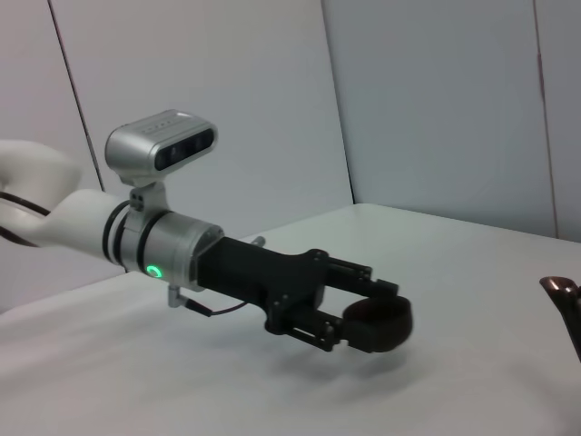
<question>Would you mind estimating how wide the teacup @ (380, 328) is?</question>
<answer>5.3 centimeters</answer>
